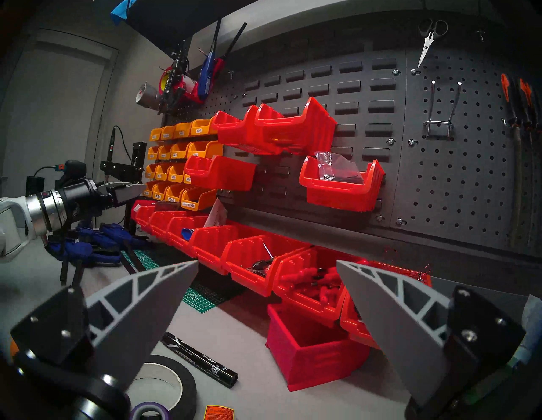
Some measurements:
| lens-to-black roll at (x=183, y=378) distance (mm) | 207 |
| the spot at (x=346, y=123)/the spot at (x=254, y=362) closer to camera | spot at (x=254, y=362) |
| the spot at (x=212, y=98) observed depth (mm) | 703 |
| the spot at (x=161, y=243) camera distance (mm) | 763 |
| the spot at (x=122, y=273) distance from lens (mm) | 477 |
| Euclidean distance the black roll at (x=183, y=378) to the spot at (x=122, y=273) (mm) | 381 |
